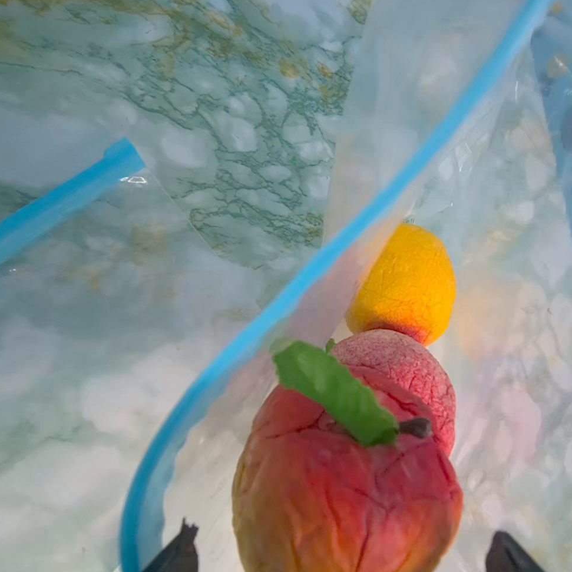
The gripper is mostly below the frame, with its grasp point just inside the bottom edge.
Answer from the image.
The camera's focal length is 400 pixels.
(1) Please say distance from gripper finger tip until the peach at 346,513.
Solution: approx. 0.9 cm
